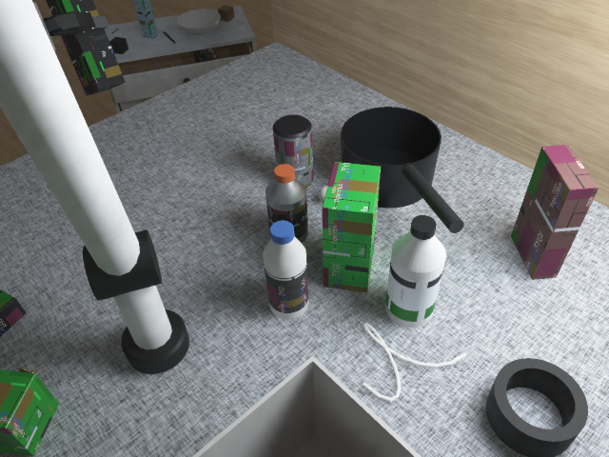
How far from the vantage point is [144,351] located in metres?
0.699

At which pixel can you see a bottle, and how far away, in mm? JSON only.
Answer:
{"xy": [415, 274], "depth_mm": 669}

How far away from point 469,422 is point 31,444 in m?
0.527

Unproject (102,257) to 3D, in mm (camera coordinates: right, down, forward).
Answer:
(-209, 30, 552)

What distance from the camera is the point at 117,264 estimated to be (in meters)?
0.567

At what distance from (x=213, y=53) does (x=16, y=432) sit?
1665mm

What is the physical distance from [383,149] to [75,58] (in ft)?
1.823

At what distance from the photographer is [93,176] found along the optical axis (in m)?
0.458

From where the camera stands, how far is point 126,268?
1.907 ft

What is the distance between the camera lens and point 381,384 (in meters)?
0.693

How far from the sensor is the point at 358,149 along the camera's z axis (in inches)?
39.93

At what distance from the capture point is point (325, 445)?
2.090ft

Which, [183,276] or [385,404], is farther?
[183,276]

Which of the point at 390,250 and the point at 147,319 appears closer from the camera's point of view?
the point at 147,319

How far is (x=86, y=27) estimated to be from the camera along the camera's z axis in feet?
2.218

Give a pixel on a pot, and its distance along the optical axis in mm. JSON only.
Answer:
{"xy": [399, 146], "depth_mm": 1020}

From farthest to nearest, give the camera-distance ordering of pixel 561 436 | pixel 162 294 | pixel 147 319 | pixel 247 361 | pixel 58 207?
pixel 58 207 → pixel 162 294 → pixel 247 361 → pixel 147 319 → pixel 561 436

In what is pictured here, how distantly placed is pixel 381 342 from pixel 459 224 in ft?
0.631

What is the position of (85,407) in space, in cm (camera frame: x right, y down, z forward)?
(-28.1, 23.0, 68.5)
